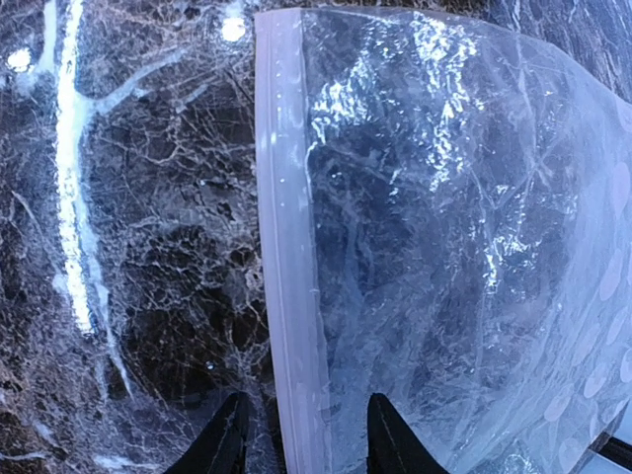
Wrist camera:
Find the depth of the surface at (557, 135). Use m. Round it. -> Approximately 0.17 meters.
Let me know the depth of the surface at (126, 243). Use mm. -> Approximately 101 millimeters.
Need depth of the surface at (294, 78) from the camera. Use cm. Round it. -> Approximately 11 centimeters.
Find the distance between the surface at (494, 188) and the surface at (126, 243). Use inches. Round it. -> Approximately 6 inches.
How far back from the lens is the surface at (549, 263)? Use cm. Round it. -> Approximately 17 centimeters.
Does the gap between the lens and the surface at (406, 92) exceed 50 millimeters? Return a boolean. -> True
